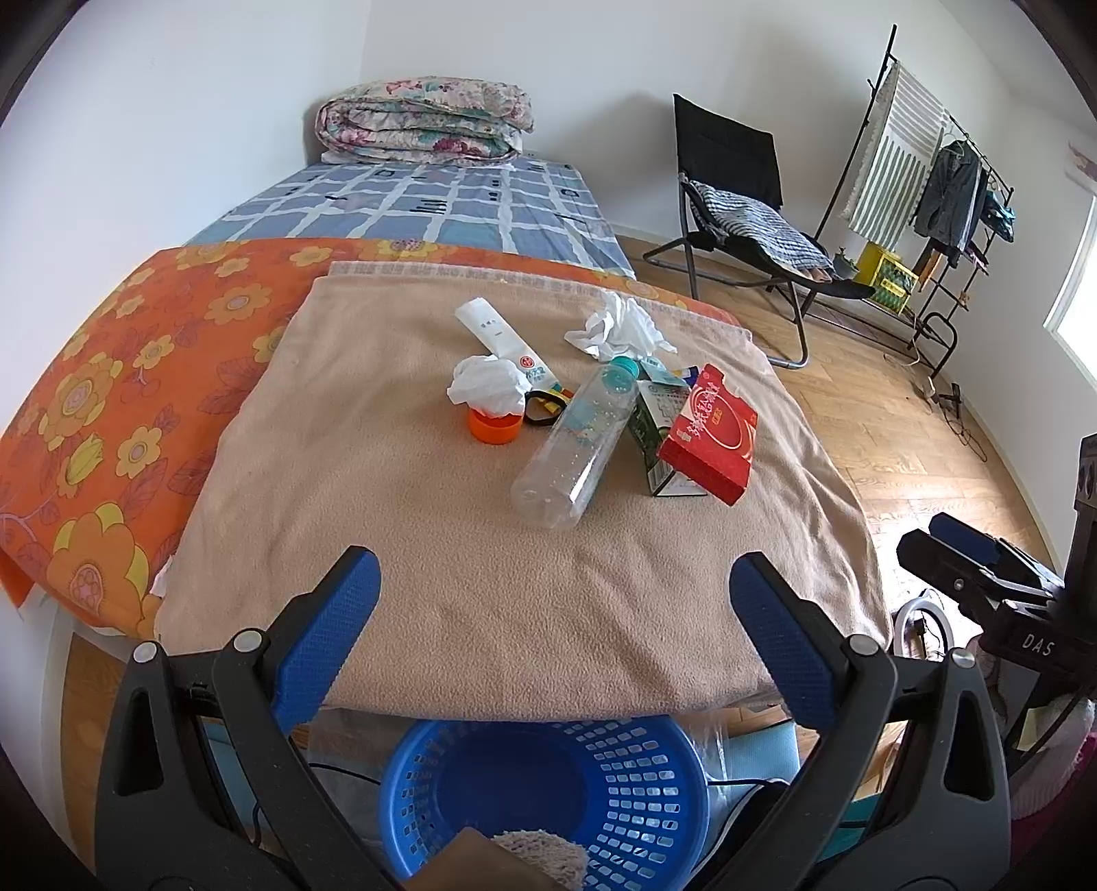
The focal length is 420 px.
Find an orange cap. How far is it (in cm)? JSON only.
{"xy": [493, 424], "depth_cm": 34.3}
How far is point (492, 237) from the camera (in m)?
0.765
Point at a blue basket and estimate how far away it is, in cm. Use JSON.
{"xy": [618, 789], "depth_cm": 34.0}
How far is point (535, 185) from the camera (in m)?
1.167
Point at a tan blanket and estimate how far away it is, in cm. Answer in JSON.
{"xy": [480, 603], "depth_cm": 26.3}
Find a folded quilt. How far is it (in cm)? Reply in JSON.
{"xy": [425, 120], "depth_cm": 106.7}
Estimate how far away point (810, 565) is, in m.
0.347
